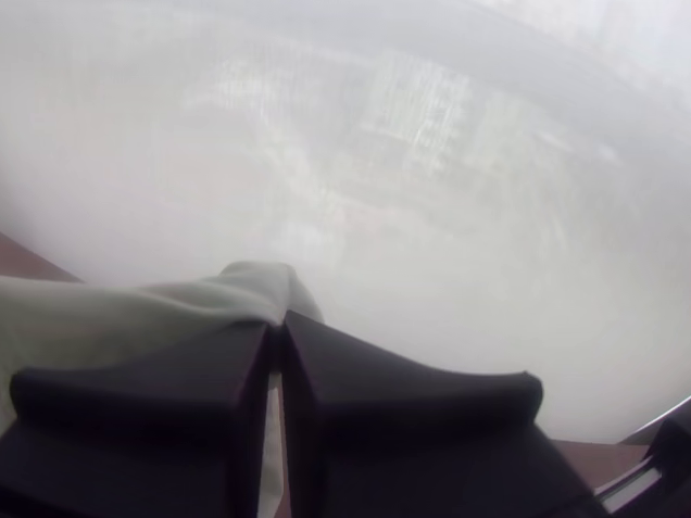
The surface at <189, 205> is how far from the camera? (Unit: cm)

It's 27.4 centimeters away.

From where this photo was taken, how far away is the surface at <406, 58>? (Unit: cm)

That's 26.4 centimeters.

For the log: distance between the surface at <79, 175> and the surface at <406, 58>? (Unit: cm)

roughly 30.0 centimeters

Distance of the surface at <586, 352> from the lens? (Unit: cm)

Estimated at 29.6 centimeters.

Give the depth of the surface at <60, 113> relative to the camera. (Unit: cm)

About 28.5 centimeters from the camera.

What's the camera depth reading for the surface at <278, 25>? (Unit: cm)

Around 26.2 centimeters.

